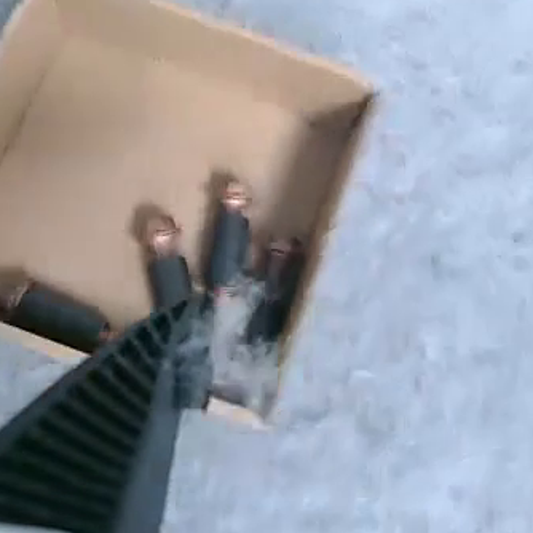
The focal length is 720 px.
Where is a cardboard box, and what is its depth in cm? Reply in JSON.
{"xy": [115, 98], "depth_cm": 34.5}
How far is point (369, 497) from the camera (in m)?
0.303
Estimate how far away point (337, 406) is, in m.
0.313
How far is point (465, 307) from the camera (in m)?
0.333
